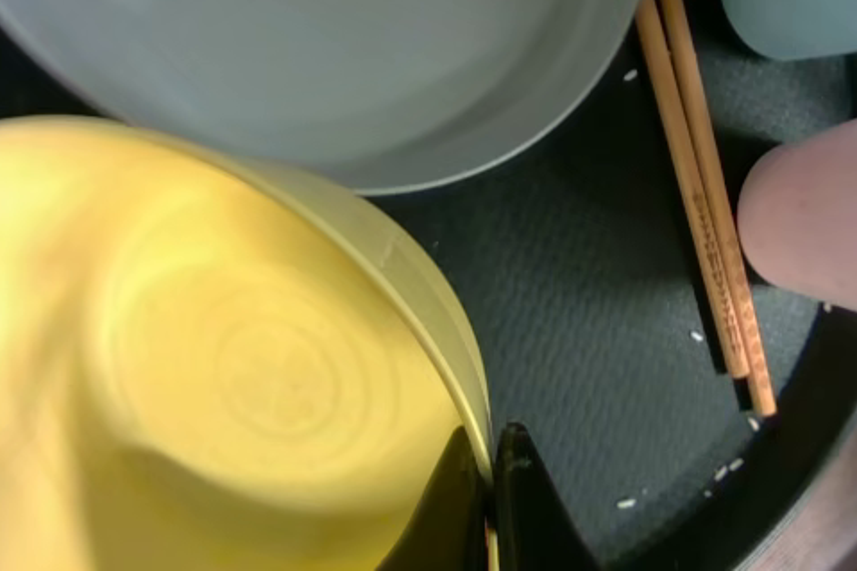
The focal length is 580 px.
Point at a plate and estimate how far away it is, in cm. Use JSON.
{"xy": [319, 34], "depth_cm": 16.8}
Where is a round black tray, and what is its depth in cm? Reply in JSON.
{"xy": [612, 357], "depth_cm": 20.8}
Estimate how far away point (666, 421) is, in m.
0.218
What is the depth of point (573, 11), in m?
0.189
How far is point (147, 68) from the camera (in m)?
0.151
